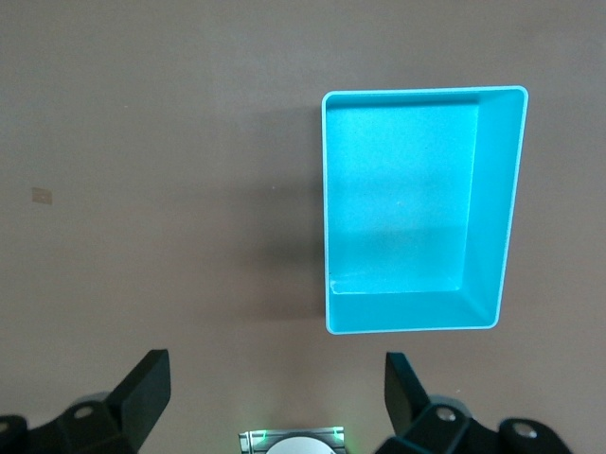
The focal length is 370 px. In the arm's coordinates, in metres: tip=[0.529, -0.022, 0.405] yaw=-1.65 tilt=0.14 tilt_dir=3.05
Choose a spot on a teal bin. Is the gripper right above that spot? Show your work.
Teal bin: at (421, 163)
Spot straight below the gripper: (295, 199)
Gap right in the image ≈ 0.187 m
Gap up in the image ≈ 0.055 m
Image right, in the arm's axes = (cos(yaw), sin(yaw)) = (cos(-1.65), sin(-1.65)) = (-0.079, -0.997)
Image up, in the arm's axes = (-sin(yaw), cos(yaw)) = (0.997, -0.079)
Move = gap right × image right + gap up × image up = 0.187 × (-0.079, -0.997) + 0.055 × (0.997, -0.079) = (0.040, -0.191) m
Target = tip + move = (0.529, -0.022) + (0.040, -0.191) = (0.569, -0.213) m
Distance to move = √(0.040² + (-0.191)²) = 0.195 m
Lined up (within 0.02 m)? 0.195 ≥ 0.02, so no
